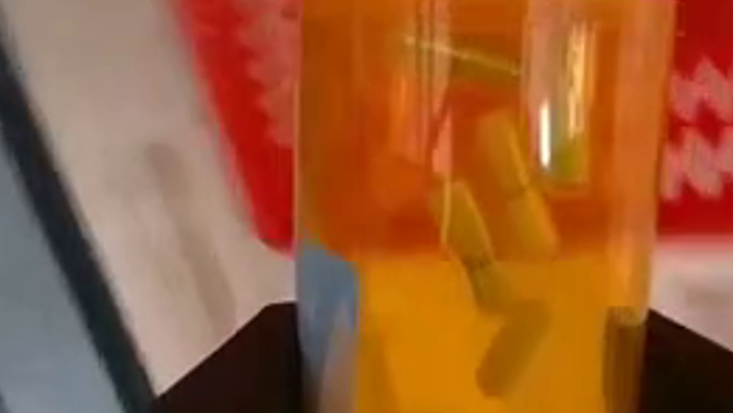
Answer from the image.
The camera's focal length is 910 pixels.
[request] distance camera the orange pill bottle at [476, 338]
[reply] 3.4in.
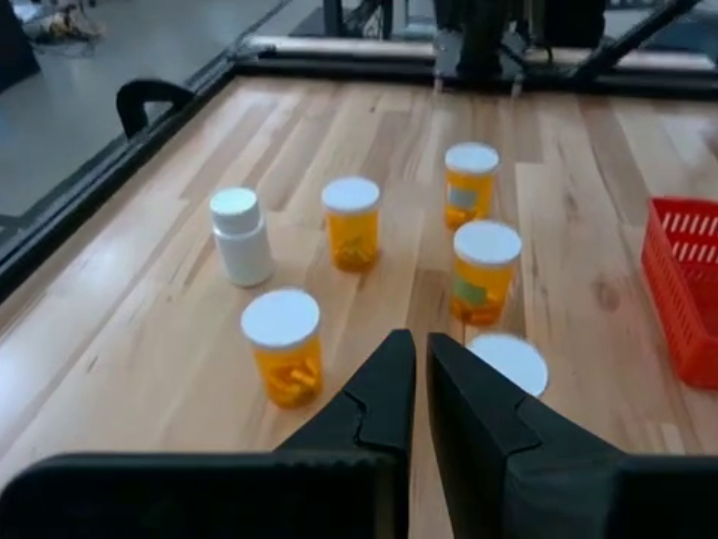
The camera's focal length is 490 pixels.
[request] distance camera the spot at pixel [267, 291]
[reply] 15.4in.
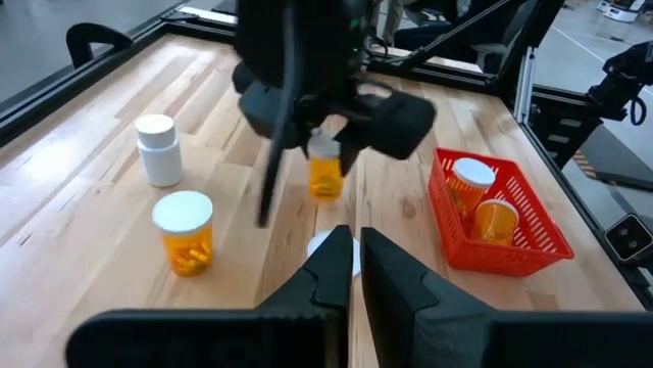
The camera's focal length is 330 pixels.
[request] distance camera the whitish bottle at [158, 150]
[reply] 13.2in.
